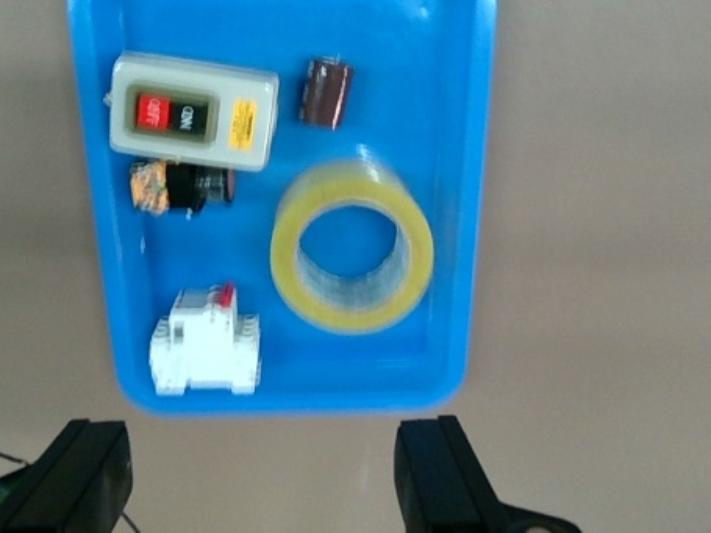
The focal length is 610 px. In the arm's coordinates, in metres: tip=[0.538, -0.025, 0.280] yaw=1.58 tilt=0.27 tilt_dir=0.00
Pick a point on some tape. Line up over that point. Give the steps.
Tape: pixel (368, 302)
Spot straight below the gripper: (286, 168)
Error right in the image ~ 0.055 m
Error up in the image ~ -0.090 m
Image right, in the arm's axes = (cos(yaw), sin(yaw)) = (cos(1.58), sin(1.58)) = (-0.009, 1.000)
Image up, in the arm's axes = (-sin(yaw), cos(yaw)) = (-1.000, -0.009)
Move = error right * image right + error up * image up = 0.055 * (-0.009, 1.000) + (-0.090) * (-1.000, -0.009) = (0.090, 0.056) m
Goal = tip + move = (0.538, -0.025) + (0.090, 0.056) = (0.628, 0.031) m
Length of the move = sqrt(0.090**2 + 0.056**2) = 0.106 m
Lined up before moving (within 0.02 m)? 0.106 >= 0.02, so no
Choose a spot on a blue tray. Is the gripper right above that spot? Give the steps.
Blue tray: pixel (407, 11)
Spot straight below the gripper: (286, 168)
Error right in the image ~ 0.082 m
Error up in the image ~ 0.104 m
Image right, in the arm's axes = (cos(yaw), sin(yaw)) = (cos(1.58), sin(1.58)) = (-0.009, 1.000)
Image up, in the arm's axes = (-sin(yaw), cos(yaw)) = (-1.000, -0.009)
Move = error right * image right + error up * image up = 0.082 * (-0.009, 1.000) + 0.104 * (-1.000, -0.009) = (-0.105, 0.081) m
Goal = tip + move = (0.538, -0.025) + (-0.105, 0.081) = (0.433, 0.056) m
Length of the move = sqrt((-0.105)**2 + 0.081**2) = 0.133 m
Lined up (within 0.02 m)? 0.133 >= 0.02, so no
